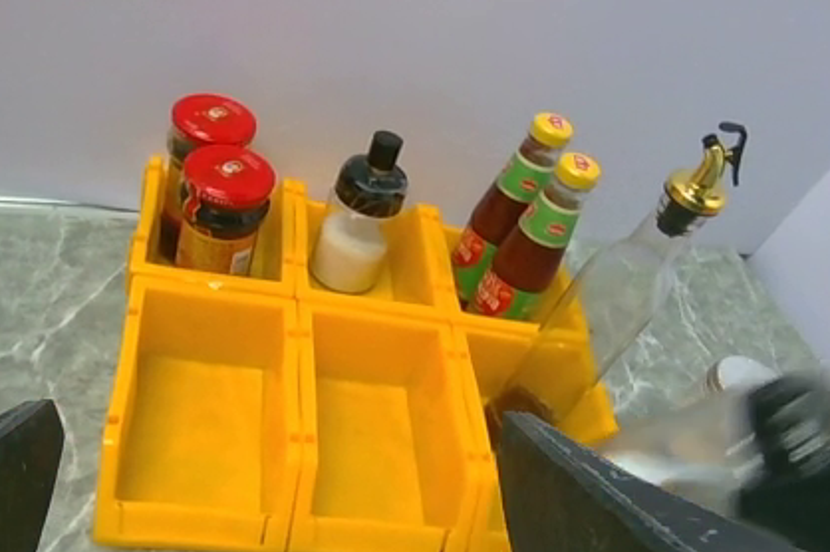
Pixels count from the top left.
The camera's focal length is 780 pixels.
1. What's the minimum gripper opening that fits around the red-capped jar at x=229, y=179?
A. 5.9 centimetres B. 11.8 centimetres
A. 5.9 centimetres
2. what length is the red-capped jar at x=229, y=179
A. 5.2 centimetres B. 9.2 centimetres C. 16.2 centimetres D. 28.5 centimetres
B. 9.2 centimetres
